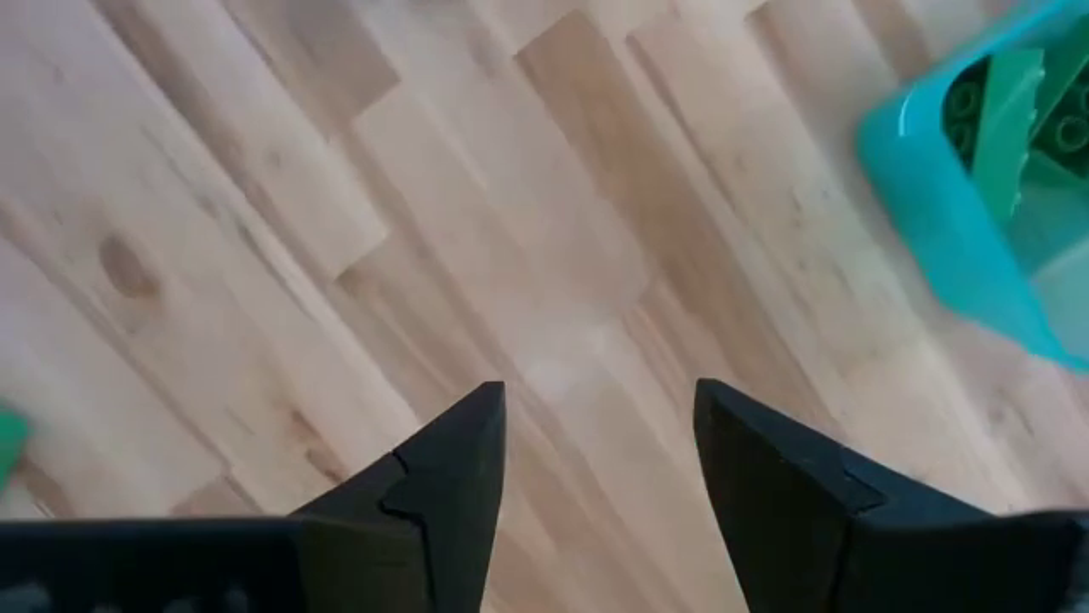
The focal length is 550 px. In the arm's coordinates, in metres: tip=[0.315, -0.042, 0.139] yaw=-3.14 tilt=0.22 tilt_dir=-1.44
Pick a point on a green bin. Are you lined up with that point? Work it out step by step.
Green bin: pixel (953, 223)
Going straight down, the gripper lands at: (587, 302)
Error right in the image ≈ 0.137 m
Error up in the image ≈ 0.037 m
Image right, in the arm's axes = (cos(yaw), sin(yaw)) = (cos(-3.14), sin(-3.14)) = (-1.000, -0.002)
Image up, in the arm's axes = (-sin(yaw), cos(yaw)) = (0.002, -1.000)
Move = error right * image right + error up * image up = 0.137 * (-1.000, -0.002) + 0.037 * (0.002, -1.000) = (-0.137, -0.037) m
Goal = tip + move = (0.315, -0.042) + (-0.137, -0.037) = (0.178, -0.079) m
Length of the move = sqrt((-0.137)^2 + (-0.037)^2) = 0.142 m
Lined up (within 0.02 m)? 0.142 >= 0.02, so no
